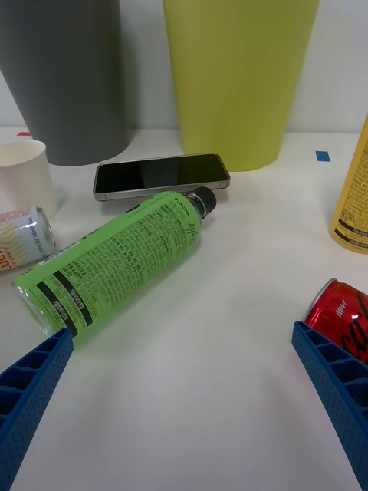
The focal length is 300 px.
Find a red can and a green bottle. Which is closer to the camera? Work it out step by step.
Red can: pixel (342, 311), depth ≈ 19.1 cm
Green bottle: pixel (115, 265), depth ≈ 22.9 cm
Depths: 19.1 < 22.9
Closer: red can
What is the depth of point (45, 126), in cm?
44.6
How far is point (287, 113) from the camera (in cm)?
42.5
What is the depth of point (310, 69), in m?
0.49
